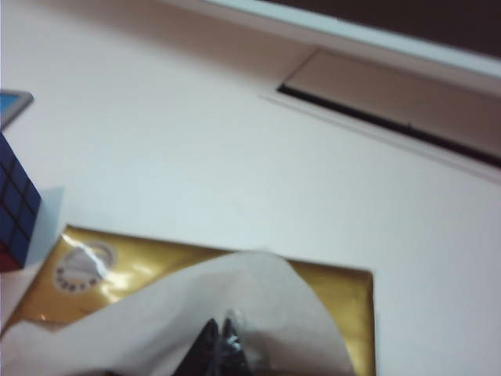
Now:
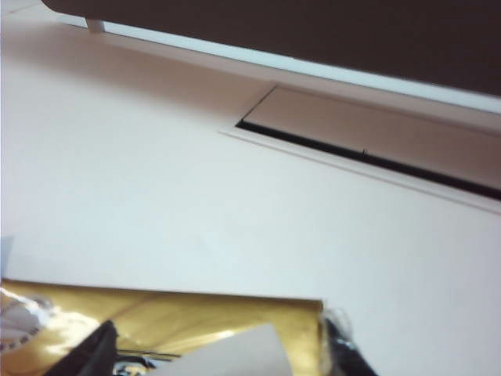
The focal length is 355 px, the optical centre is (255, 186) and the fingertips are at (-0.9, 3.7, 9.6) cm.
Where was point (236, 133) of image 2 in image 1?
[278, 98]
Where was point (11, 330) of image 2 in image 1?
[80, 272]
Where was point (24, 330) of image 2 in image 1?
[92, 273]
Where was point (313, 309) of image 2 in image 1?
[363, 278]
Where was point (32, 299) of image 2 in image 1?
[98, 246]
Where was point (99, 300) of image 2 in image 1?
[161, 251]
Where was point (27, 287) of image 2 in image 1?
[92, 234]
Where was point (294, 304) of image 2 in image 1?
[345, 272]
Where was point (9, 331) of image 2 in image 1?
[78, 273]
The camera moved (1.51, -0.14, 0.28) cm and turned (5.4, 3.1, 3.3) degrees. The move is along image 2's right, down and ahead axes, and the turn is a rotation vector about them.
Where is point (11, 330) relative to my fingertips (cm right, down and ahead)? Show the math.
Same point in image 1: (80, 272)
Lens distortion: small
With the camera's turn undone = (80, 272) rotated by (-5.4, -3.1, -3.3) degrees = (56, 323)
Shift in x = 56 − 11 = 45 px
Pixels from centre = 56 − 255 = -199 px
Depth = (focal length × move right − pixels from centre × move ahead) / shift = (355 × 1.51 − (-199) × 0.28) / 45 = (536.05 − (-55.72)) / 45 = 591.77 / 45 = 13.2 cm
Right of the camera = (x − centre x) × depth / focal length = (11 − 255) × 13.2 / 355 = -9.1 cm
Down from the camera = (y − centre y) × depth / focal length = (330 − 186) × 13.2 / 355 = 5.4 cm
From the fingertips = (right, down, depth) − fingertips = (-9.1, 5.4, 13.2) − (-0.9, 3.7, 9.6) = (-8.2, 1.7, 3.6) cm
Between the fingers? no
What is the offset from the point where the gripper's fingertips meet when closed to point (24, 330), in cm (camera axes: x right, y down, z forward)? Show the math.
Same point in image 1: (92, 273)
Lens distortion: small
With the camera's turn undone = (92, 273) rotated by (-5.4, -3.1, -3.3) degrees = (69, 323)
Shift in x = 69 − 24 = 45 px
Pixels from centre = 69 − 255 = -186 px
Depth = (focal length × move right − pixels from centre × move ahead) / shift = (355 × 1.51 − (-186) × 0.28) / 45 = (536.05 − (-52.08)) / 45 = 588.13 / 45 = 13.1 cm
Right of the camera = (x − centre x) × depth / focal length = (24 − 255) × 13.1 / 355 = -8.5 cm
Down from the camera = (y − centre y) × depth / focal length = (330 − 186) × 13.1 / 355 = 5.3 cm
From the fingertips = (right, down, depth) − fingertips = (-8.5, 5.3, 13.1) − (-0.9, 3.7, 9.6) = (-7.6, 1.6, 3.5) cm
Between the fingers? no
